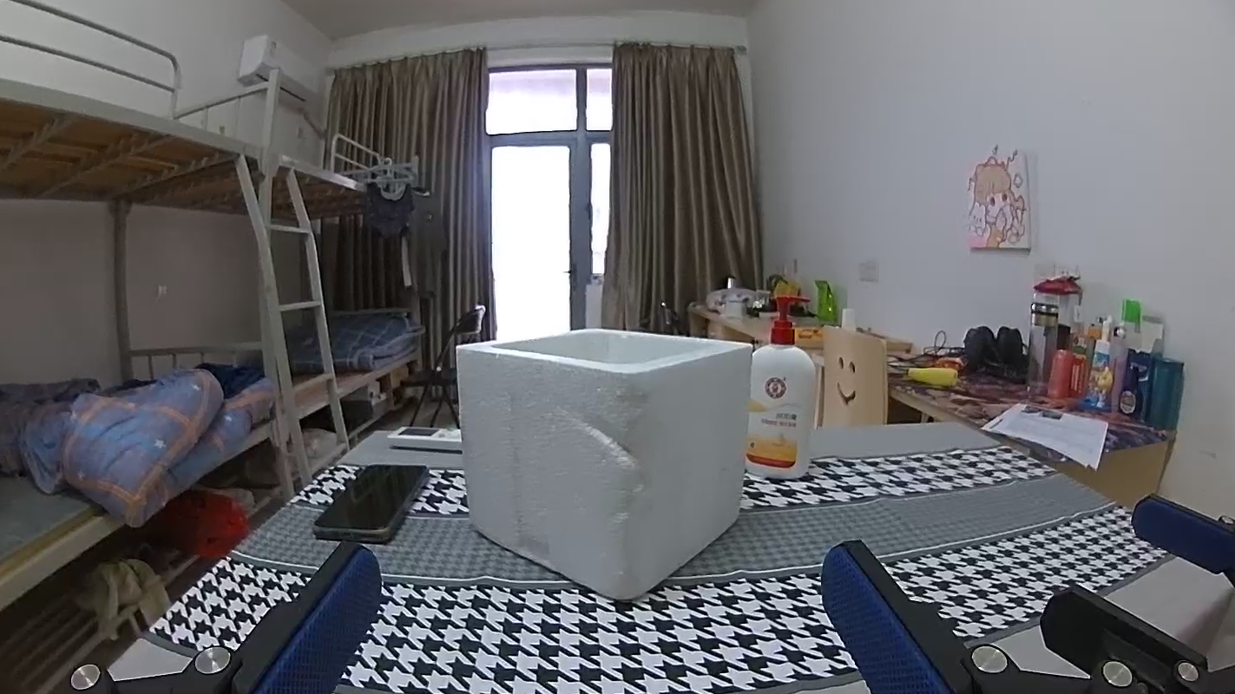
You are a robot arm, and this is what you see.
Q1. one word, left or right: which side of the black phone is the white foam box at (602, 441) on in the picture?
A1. right

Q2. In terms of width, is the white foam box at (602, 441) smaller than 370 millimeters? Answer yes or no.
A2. yes

